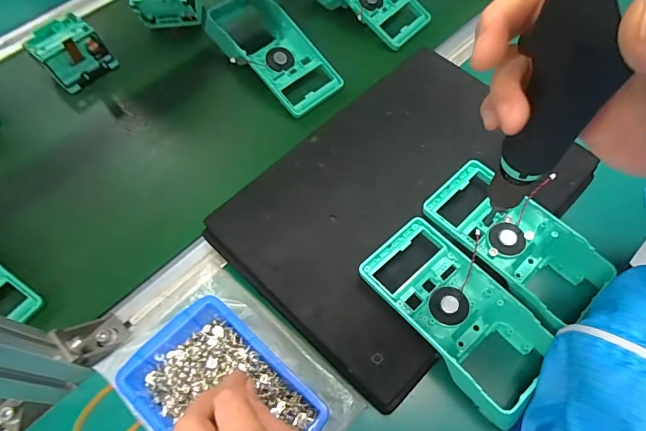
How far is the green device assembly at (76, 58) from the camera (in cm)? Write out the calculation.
Endpoints: (45, 24), (95, 79)
True span ≈ 9.4 cm
Span in the image = √((95 - 45)² + (79 - 24)²) = 74 px
Focal length ≈ 400 px
Depth = focal length × true span / span in the image = 400 × 9.4 / 74 = 50.8 cm
